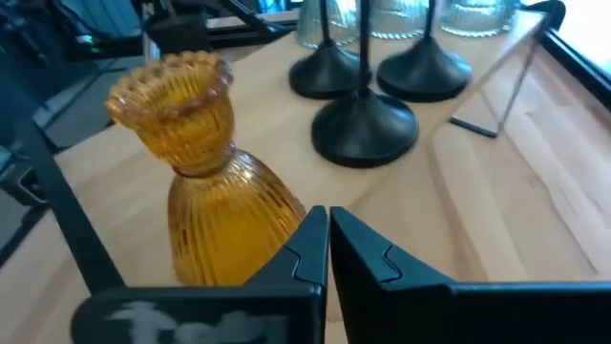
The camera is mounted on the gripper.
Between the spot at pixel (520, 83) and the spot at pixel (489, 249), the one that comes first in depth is the spot at pixel (489, 249).
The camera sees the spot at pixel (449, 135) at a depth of 40.5 cm.
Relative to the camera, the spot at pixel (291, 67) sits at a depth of 28.0 cm.
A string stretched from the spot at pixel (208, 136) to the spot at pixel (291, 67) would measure 19.7 cm.
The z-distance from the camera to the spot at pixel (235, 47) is 67.6 cm.
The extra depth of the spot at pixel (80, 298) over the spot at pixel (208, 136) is 20.5 cm.
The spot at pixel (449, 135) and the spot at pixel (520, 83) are 16.8 cm apart.
